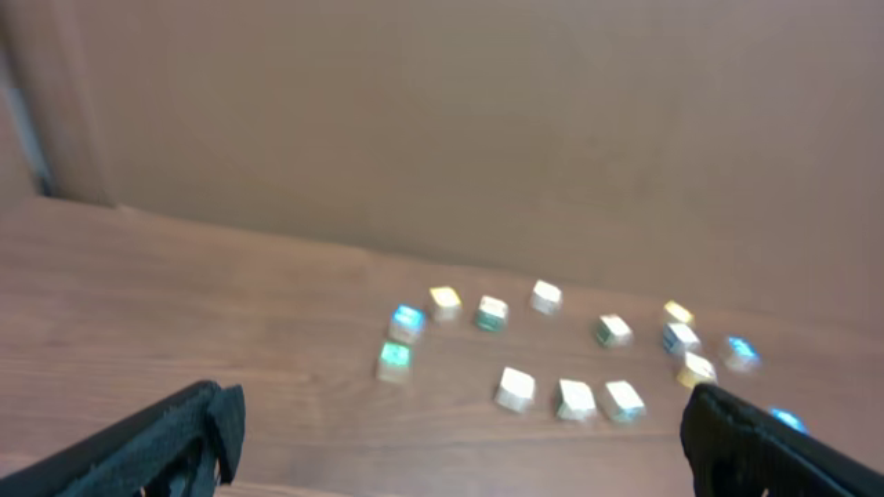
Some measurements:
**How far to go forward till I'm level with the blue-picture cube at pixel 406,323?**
37.5 centimeters.

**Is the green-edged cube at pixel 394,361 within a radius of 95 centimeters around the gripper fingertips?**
Yes.

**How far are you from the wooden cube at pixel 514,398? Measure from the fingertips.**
42.3 centimeters.

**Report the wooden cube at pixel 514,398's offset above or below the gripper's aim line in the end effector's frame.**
28.9 centimeters down.

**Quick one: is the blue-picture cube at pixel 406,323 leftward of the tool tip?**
Yes.

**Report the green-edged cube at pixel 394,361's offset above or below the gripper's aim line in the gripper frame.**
25.2 centimeters down.

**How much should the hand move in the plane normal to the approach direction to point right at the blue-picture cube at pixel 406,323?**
4.4 centimeters left, 24.5 centimeters down.

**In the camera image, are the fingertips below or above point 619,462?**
Above.

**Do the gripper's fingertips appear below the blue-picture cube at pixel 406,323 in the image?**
Yes.

